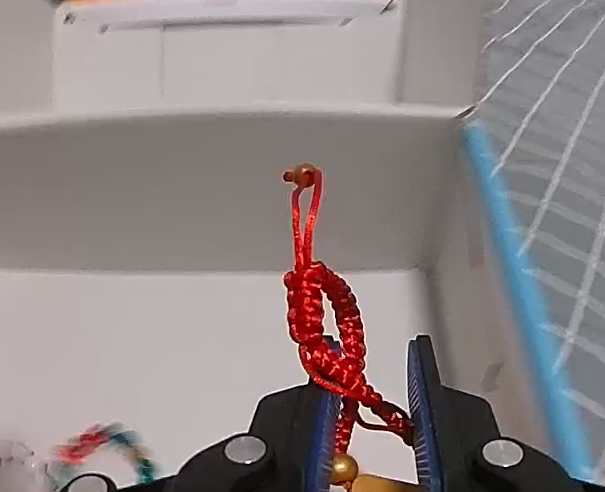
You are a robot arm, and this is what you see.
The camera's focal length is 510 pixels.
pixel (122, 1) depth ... 43cm
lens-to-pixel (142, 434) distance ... 26cm
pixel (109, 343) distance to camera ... 30cm
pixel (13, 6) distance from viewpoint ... 36cm
